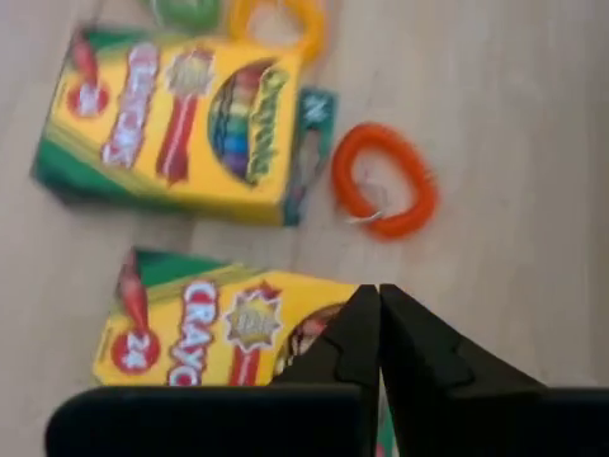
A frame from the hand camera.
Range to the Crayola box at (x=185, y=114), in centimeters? 17.5
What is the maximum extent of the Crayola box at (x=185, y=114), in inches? 4.7
